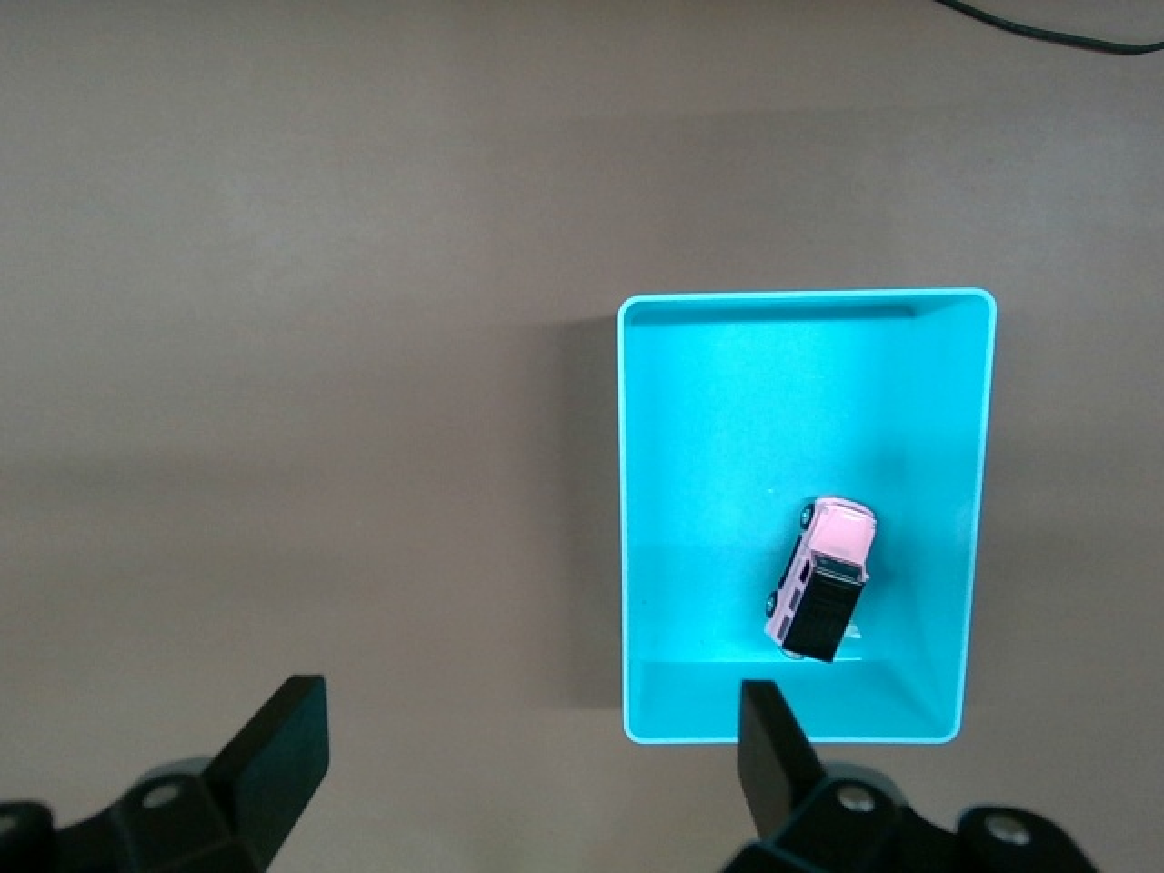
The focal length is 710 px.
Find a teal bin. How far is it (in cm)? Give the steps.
Location: (766, 401)
Edge pixels: (622, 515), (979, 515)
Size in pixels = 979 - 622 = 357 px
True size ≈ 26.2 cm
Depth = focal length * true size / size in pixels = 710 * 26.2 / 357 = 52.1 cm
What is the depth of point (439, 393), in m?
0.574
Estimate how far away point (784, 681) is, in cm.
58.1
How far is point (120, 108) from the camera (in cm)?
54.4
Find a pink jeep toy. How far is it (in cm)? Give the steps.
Location: (810, 608)
Edge pixels: (791, 656), (852, 500)
Size in pixels = sqrt((852 - 791)^2 + (656 - 500)^2) = 168 px
True size ≈ 13.3 cm
Depth = focal length * true size / size in pixels = 710 * 13.3 / 168 = 56.2 cm
